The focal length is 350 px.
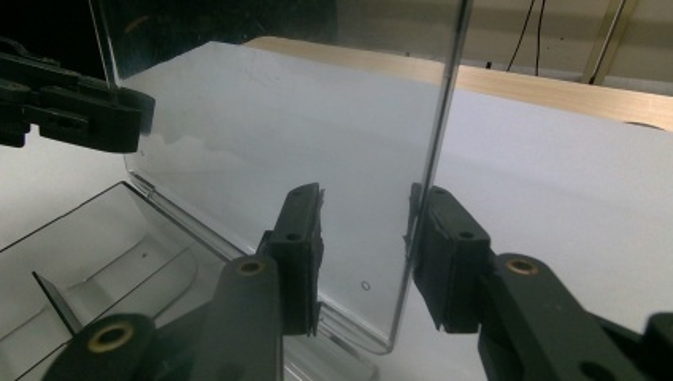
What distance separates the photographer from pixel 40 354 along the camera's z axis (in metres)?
0.17

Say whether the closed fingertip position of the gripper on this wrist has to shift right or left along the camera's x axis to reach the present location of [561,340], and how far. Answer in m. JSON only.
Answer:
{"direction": "right", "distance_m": 0.024}

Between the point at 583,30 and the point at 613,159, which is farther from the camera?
the point at 583,30

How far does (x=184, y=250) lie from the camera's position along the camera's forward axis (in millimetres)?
192

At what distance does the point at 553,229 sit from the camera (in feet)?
0.64

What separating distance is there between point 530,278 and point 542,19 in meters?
1.43

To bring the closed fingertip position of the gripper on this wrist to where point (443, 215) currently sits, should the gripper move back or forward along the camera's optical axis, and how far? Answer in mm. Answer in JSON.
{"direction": "back", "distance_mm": 31}

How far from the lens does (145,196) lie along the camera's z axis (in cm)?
19.0

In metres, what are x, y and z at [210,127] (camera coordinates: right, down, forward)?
(-0.054, -0.027, 0.149)

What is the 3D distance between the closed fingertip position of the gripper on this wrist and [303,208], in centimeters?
3.2

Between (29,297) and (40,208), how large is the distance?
0.11m

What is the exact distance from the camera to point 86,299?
19.4cm

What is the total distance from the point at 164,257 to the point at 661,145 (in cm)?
33.4

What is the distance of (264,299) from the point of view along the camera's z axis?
0.195 feet

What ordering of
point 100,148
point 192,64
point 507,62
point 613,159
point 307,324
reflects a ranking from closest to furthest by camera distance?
point 307,324, point 192,64, point 100,148, point 613,159, point 507,62

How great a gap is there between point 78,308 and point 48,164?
199mm

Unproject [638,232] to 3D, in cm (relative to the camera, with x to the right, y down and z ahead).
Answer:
(16.3, 2.3, 18.5)

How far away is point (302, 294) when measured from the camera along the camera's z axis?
7.4 cm

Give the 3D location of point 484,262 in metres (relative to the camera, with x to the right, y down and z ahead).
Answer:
(0.031, 0.015, 0.073)

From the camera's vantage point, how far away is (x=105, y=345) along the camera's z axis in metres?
0.05

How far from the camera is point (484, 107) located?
29.7cm

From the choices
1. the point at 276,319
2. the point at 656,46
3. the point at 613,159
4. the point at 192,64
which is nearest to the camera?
the point at 276,319

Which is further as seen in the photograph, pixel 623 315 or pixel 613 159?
pixel 613 159

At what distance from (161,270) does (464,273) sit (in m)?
0.18

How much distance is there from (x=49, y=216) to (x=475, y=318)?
0.30 m

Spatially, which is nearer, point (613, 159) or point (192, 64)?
point (192, 64)

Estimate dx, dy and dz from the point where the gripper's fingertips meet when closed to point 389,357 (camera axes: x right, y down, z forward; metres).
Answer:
(0.015, 0.068, 0.040)
